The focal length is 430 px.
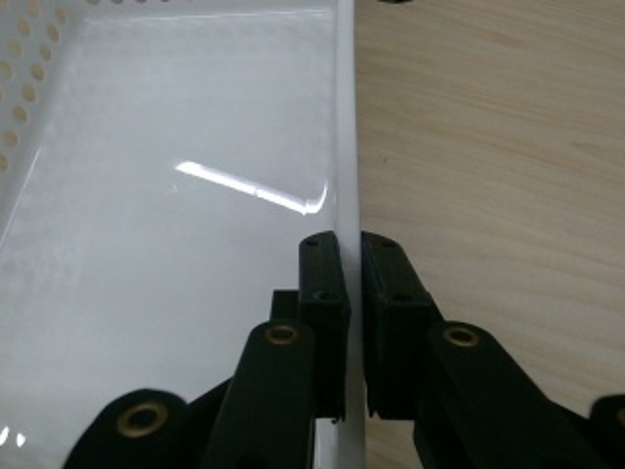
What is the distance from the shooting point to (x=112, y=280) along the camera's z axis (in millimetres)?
178

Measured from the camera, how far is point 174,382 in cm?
15.6

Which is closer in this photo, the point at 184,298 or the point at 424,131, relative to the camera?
the point at 184,298

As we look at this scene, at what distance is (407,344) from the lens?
0.247ft

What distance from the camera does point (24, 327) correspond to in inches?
6.80

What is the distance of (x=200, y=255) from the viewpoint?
17.9cm

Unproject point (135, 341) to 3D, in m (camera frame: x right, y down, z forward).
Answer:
(-0.070, 0.042, 0.167)

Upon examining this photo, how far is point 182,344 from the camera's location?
0.537ft

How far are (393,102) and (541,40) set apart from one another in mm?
89

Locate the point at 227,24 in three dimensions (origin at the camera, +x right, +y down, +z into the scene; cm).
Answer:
(-4.5, -11.2, 22.5)

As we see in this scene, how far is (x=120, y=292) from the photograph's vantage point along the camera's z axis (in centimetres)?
17.6

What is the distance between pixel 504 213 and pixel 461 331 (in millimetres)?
128

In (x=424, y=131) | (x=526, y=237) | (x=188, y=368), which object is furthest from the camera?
(x=424, y=131)

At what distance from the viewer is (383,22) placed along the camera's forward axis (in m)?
0.236

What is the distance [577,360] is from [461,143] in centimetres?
10.3

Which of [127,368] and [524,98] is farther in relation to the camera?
[524,98]

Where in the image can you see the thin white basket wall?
(344, 147)

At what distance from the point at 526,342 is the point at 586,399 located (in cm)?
2.7
